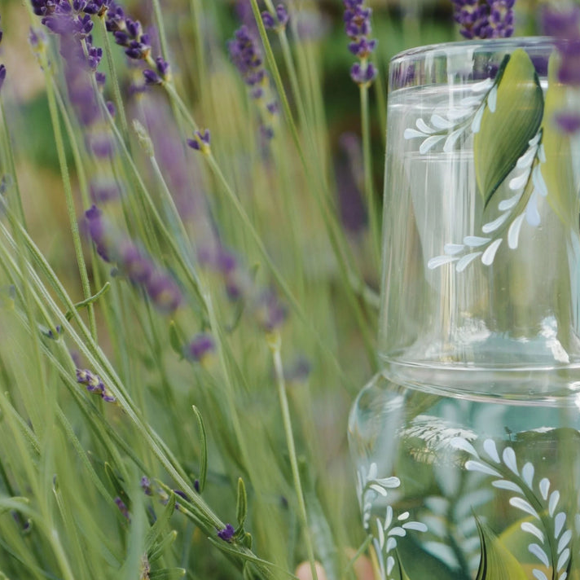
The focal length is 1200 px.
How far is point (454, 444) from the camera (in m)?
0.331
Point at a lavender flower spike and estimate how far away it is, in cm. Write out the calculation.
Pixel: (252, 74)
Edge pixels: (239, 29), (271, 136)
Size in pixels = √((271 - 239)² + (136 - 29)²) = 112 px
Physical size ≈ 3.7 cm
Distance = focal length · physical size / size in pixels = 1200 · 3.7 / 112 = 39.6 cm
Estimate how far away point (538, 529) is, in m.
0.331
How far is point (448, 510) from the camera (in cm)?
33.7
